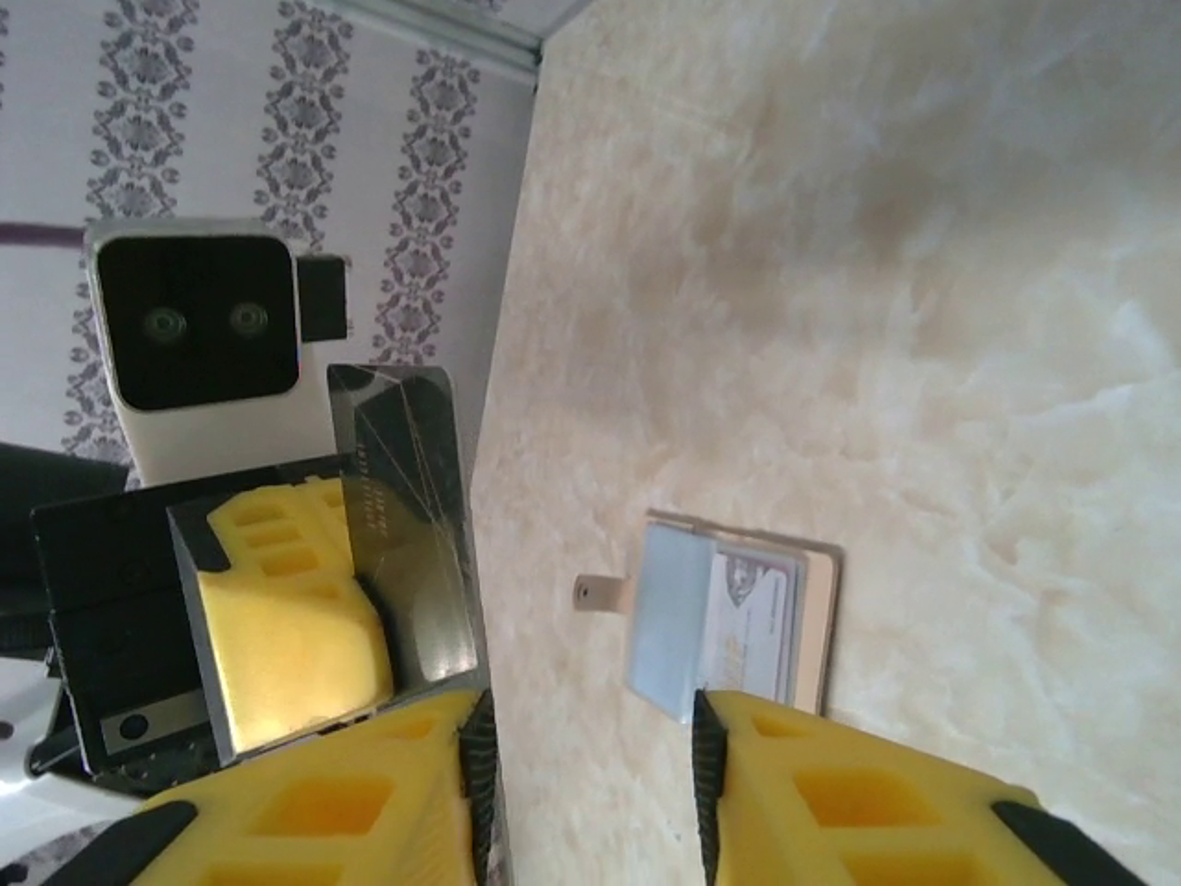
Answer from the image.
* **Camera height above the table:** 23.1 cm
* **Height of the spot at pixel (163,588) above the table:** 24.1 cm
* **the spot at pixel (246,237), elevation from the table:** 23.3 cm
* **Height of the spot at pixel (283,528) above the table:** 21.9 cm
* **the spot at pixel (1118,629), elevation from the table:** 0.0 cm
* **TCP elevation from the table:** 18.5 cm
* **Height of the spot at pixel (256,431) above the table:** 22.5 cm
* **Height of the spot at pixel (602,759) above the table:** 0.0 cm
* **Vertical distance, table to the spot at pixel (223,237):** 23.7 cm
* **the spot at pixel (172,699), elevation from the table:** 23.7 cm
